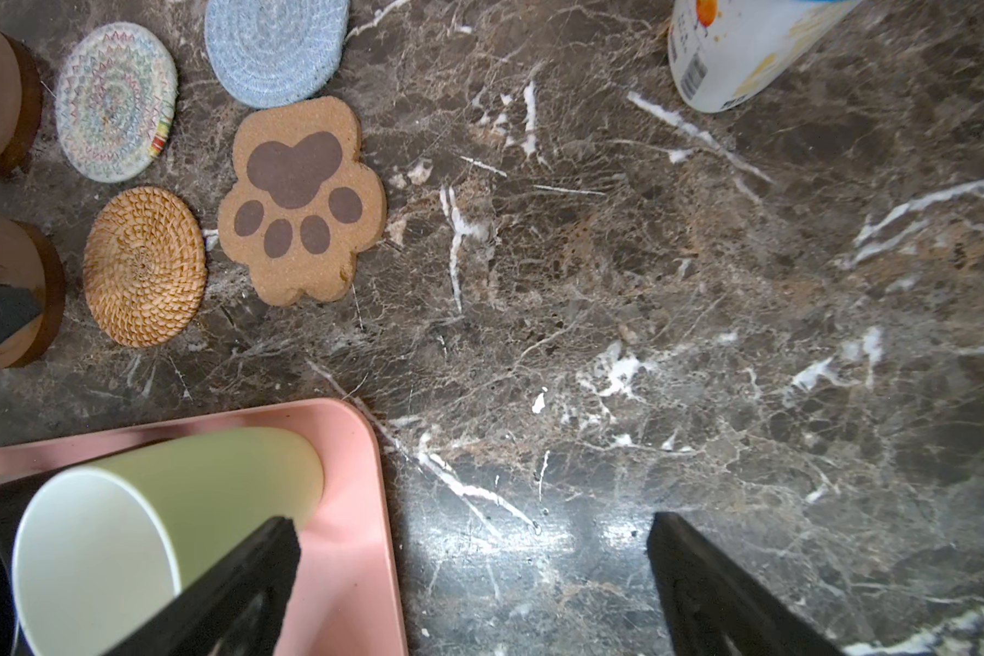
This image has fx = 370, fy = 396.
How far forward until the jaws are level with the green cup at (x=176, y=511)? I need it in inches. 1.3
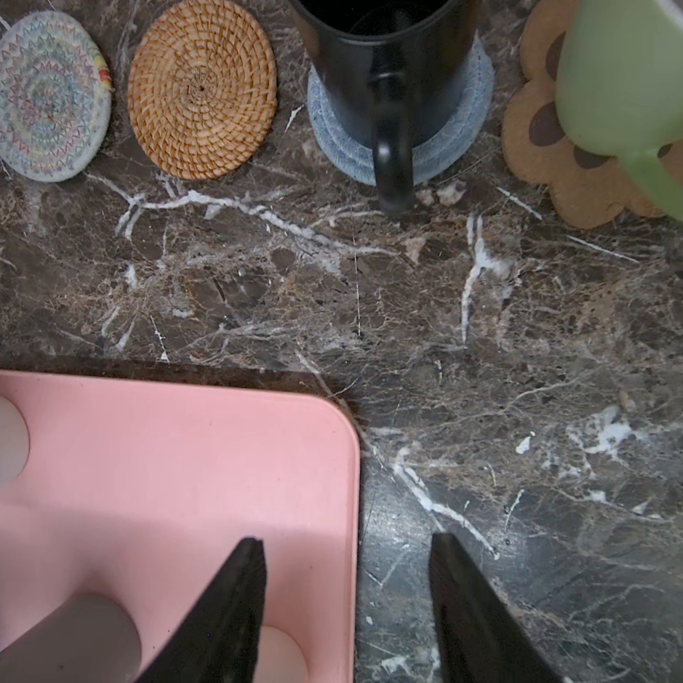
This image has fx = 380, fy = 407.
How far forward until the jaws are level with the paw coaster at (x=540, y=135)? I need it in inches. 6.9
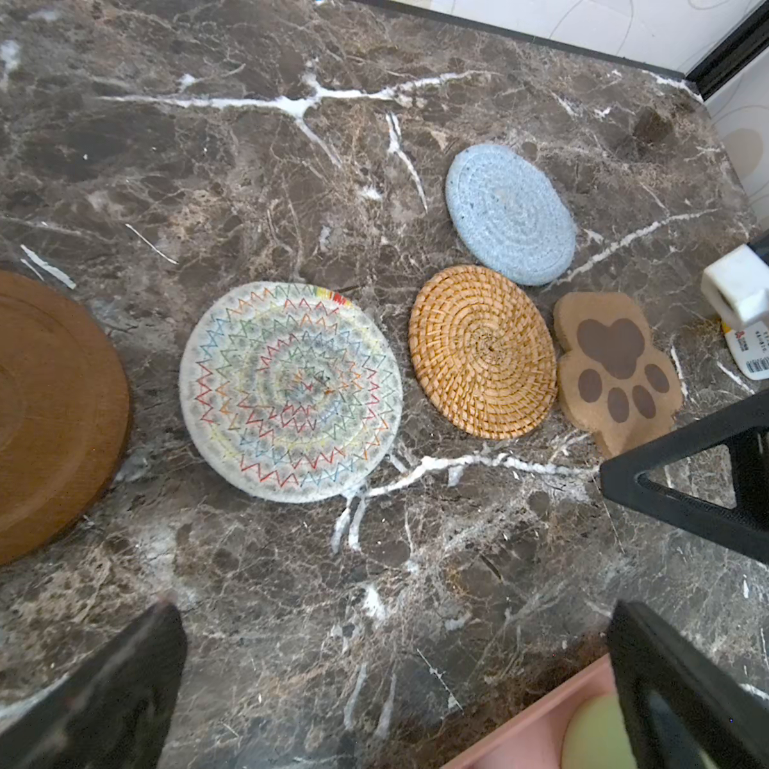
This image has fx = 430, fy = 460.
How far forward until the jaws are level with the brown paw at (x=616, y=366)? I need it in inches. 8.5
